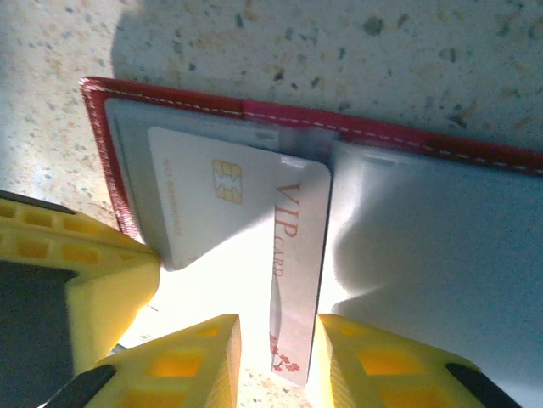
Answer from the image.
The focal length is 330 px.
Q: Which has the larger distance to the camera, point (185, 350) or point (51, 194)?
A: The more distant is point (51, 194).
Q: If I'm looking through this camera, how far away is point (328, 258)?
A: The camera is 8.5 cm from point (328, 258).
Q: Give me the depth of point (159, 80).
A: It's about 9.6 cm away.
